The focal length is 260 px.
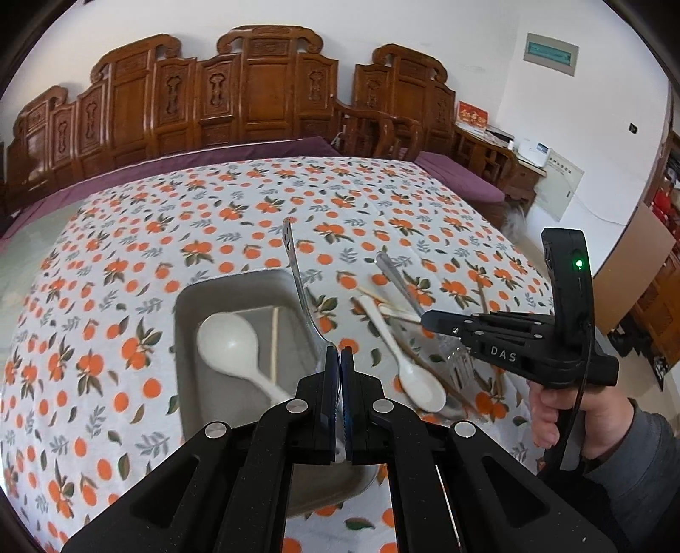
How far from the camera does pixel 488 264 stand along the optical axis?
1.385 feet

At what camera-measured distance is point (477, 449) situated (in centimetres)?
5.5

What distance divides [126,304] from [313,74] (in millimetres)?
1320

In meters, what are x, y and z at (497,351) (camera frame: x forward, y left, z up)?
(0.156, -0.111, -0.044)

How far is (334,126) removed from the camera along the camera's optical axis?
1.164 m

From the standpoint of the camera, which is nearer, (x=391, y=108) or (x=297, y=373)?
(x=297, y=373)

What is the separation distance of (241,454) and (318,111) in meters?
1.406

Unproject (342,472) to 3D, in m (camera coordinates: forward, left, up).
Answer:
(0.177, -0.002, -0.150)

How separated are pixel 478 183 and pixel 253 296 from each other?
4.085 feet

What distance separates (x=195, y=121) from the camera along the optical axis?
35.68 inches

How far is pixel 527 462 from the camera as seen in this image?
0.182 m

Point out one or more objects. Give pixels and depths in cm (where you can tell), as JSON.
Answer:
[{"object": "gray tray", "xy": [187, 306], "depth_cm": 22.1}, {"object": "metal spoon", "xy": [303, 294]}]

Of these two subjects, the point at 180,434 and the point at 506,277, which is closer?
the point at 180,434

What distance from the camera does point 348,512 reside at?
6.00 inches

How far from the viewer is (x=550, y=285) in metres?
0.422

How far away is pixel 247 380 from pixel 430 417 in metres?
0.177

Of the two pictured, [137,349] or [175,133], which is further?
[175,133]

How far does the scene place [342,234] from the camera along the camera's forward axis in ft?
1.336
